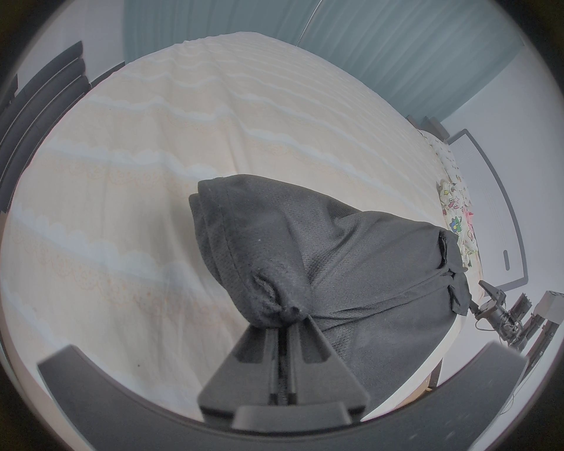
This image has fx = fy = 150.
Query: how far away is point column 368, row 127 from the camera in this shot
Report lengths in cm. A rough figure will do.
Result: The depth is 28 centimetres.
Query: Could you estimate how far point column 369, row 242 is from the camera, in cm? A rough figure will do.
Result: Estimated at 14 centimetres.
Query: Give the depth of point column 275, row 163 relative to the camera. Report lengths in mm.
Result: Somewhere near 130 millimetres.
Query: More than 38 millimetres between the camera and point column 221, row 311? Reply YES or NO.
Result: YES
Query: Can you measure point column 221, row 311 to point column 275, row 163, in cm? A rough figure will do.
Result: They're about 12 centimetres apart.
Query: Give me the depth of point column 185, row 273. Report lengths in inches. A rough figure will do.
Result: Roughly 3 inches from the viewpoint.
